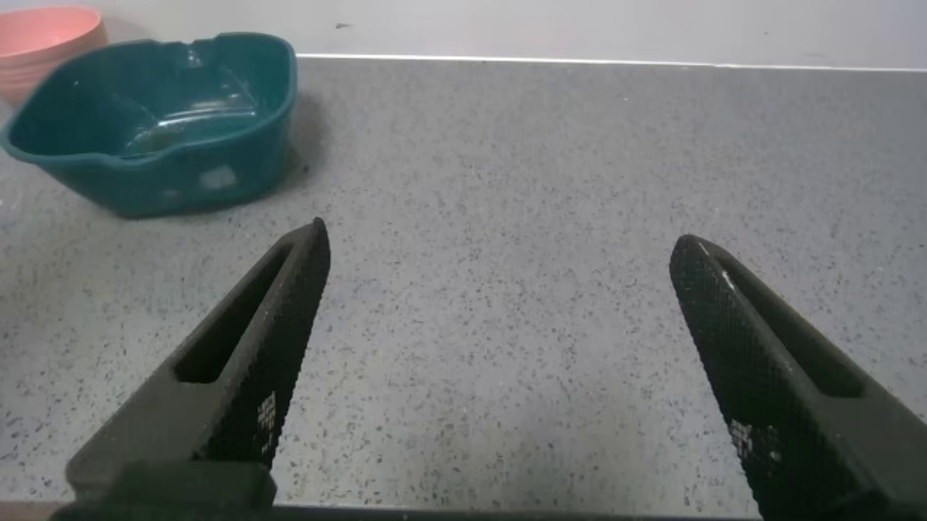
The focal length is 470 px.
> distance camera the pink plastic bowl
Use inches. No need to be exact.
21 inches
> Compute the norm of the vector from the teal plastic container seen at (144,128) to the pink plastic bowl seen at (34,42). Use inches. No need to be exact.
9 inches
